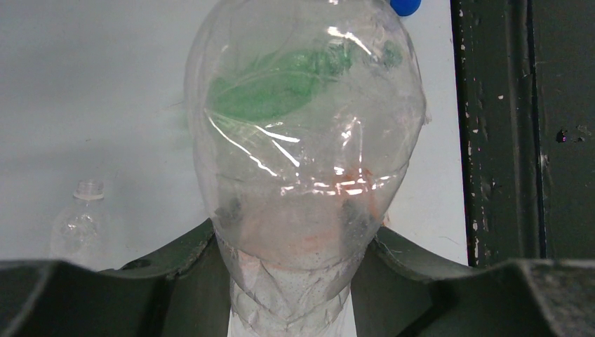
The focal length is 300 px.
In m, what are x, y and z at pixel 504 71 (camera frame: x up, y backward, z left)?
(0.094, -0.288, -0.197)

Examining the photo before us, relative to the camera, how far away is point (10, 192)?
0.45 meters

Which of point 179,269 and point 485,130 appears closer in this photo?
point 179,269

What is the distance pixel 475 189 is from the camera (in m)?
0.30

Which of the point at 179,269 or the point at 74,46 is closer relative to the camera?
the point at 179,269

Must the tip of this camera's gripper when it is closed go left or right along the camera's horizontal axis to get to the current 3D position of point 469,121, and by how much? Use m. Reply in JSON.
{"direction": "right", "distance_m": 0.171}

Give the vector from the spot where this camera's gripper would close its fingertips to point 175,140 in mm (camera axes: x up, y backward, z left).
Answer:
(53, -230, 155)

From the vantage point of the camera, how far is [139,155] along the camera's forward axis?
1.289 ft

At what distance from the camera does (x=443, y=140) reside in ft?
1.00

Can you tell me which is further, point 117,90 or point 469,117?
point 117,90

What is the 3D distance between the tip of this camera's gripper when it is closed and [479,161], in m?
0.23

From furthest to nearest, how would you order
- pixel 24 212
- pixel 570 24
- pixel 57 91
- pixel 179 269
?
pixel 24 212 → pixel 57 91 → pixel 570 24 → pixel 179 269

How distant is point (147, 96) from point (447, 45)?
1.166 ft

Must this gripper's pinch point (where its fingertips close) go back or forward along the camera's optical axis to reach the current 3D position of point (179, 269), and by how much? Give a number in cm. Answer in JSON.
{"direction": "back", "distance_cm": 8.1}

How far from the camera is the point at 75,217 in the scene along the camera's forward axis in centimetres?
36.2

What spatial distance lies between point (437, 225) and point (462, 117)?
0.11 meters

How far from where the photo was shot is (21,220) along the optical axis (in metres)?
0.45

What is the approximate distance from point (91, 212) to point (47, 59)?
23.7cm

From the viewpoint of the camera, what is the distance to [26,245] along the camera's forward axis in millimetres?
452

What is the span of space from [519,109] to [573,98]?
43 mm

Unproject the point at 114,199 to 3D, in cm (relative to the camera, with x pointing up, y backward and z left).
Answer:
(-4.0, -40.6, 25.1)

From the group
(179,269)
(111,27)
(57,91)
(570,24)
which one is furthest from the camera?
(57,91)

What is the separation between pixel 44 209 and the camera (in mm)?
439

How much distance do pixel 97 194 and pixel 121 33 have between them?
210mm

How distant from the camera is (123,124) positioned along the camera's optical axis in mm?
397

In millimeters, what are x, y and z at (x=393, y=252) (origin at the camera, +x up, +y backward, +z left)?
(-23, -84, -26)

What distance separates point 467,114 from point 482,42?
0.229ft
